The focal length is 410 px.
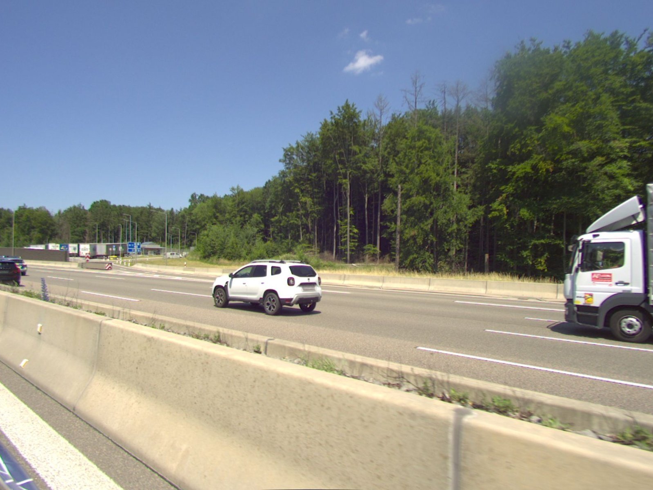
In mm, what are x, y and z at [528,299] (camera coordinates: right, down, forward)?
(10412, 2712, 21354)

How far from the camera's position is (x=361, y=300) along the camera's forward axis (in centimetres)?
1119

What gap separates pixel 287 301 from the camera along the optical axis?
1210 centimetres

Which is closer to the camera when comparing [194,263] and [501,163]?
[501,163]

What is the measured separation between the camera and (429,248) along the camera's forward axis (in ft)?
168

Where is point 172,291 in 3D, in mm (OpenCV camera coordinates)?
(-8130, 2397, 21337)

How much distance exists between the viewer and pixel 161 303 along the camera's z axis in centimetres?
1538

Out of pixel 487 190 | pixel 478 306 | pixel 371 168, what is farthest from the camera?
pixel 371 168

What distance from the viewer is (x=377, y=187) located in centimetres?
7707

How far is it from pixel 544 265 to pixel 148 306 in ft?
130

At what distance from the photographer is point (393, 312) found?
14.1 metres

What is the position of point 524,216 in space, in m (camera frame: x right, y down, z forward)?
(20.12, -2.84, 41.98)

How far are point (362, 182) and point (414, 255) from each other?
35.2m

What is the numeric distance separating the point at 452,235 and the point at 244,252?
128 ft

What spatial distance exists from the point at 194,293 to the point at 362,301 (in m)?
11.7

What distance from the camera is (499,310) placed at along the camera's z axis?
15620mm

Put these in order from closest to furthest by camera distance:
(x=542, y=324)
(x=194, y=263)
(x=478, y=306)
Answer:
1. (x=542, y=324)
2. (x=478, y=306)
3. (x=194, y=263)

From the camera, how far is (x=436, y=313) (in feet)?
46.0

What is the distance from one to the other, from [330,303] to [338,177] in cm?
6815

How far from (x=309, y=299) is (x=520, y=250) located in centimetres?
3966

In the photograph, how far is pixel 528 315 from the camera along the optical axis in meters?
14.3

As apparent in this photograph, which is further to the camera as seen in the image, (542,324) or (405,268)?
(405,268)

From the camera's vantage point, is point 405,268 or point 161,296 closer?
point 161,296
